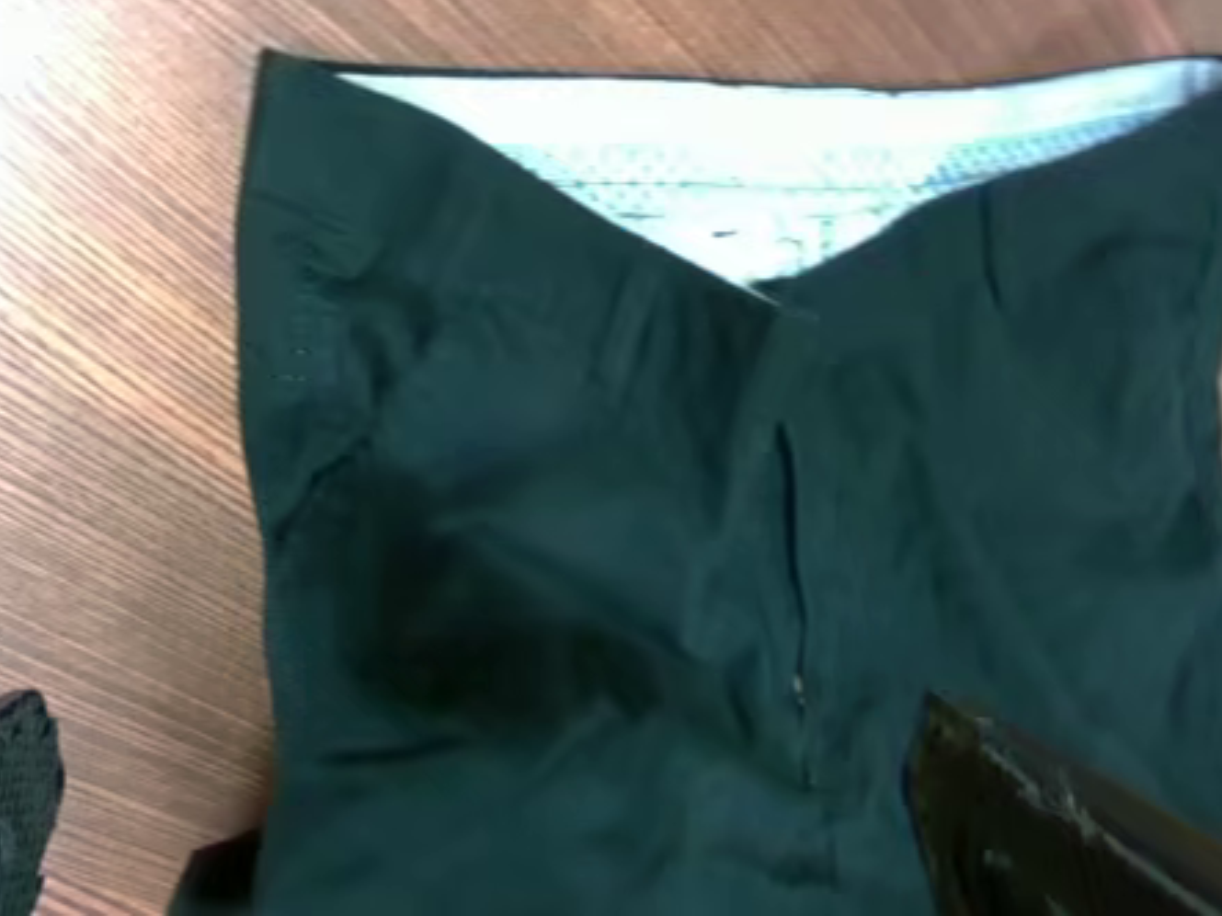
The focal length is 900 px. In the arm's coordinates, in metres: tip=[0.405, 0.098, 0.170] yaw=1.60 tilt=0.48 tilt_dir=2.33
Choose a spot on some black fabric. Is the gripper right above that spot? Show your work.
Black fabric: pixel (682, 514)
Where the gripper would land: (262, 449)
Offset right in the picture ~ 0.141 m
Offset up in the picture ~ -0.030 m
Picture right, in the arm's axes = (cos(yaw), sin(yaw)) = (cos(1.60), sin(1.60)) = (-0.029, 1.000)
Picture up, in the arm's axes = (-sin(yaw), cos(yaw)) = (-1.000, -0.029)
Move = offset right * picture right + offset up * picture up = 0.141 * (-0.029, 1.000) + (-0.030) * (-1.000, -0.029) = (0.026, 0.142) m
Goal = tip + move = (0.405, 0.098) + (0.026, 0.142) = (0.431, 0.240) m
Length of the move = sqrt(0.026**2 + 0.142**2) = 0.144 m
Lined up (within 0.02 m)? 0.144 >= 0.02, so no
